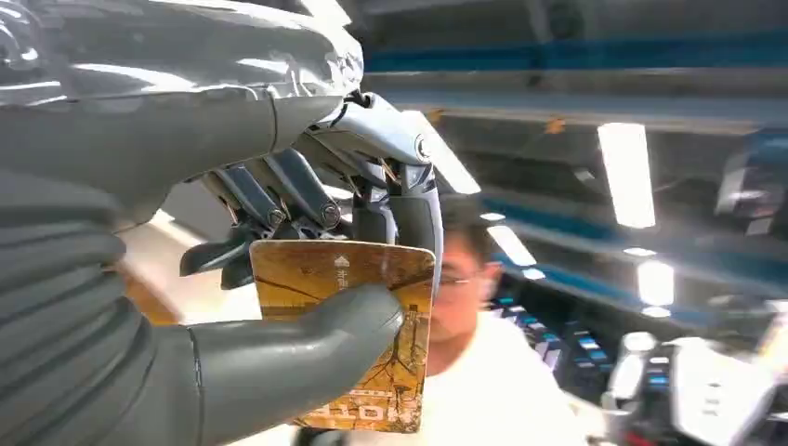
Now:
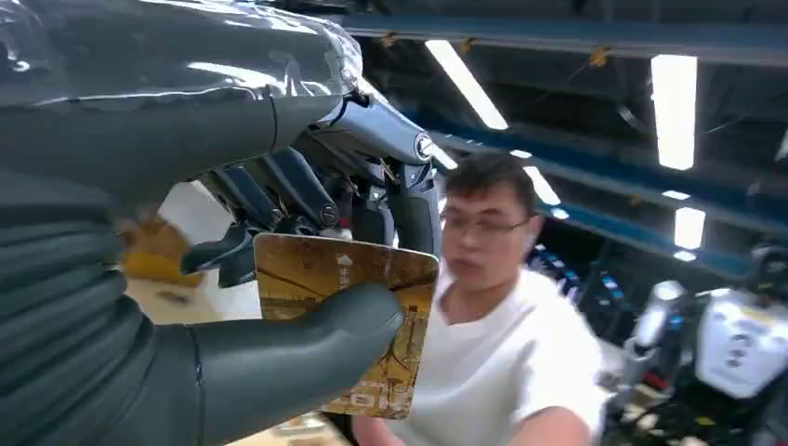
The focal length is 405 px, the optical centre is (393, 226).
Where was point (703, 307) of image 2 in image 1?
[672, 355]
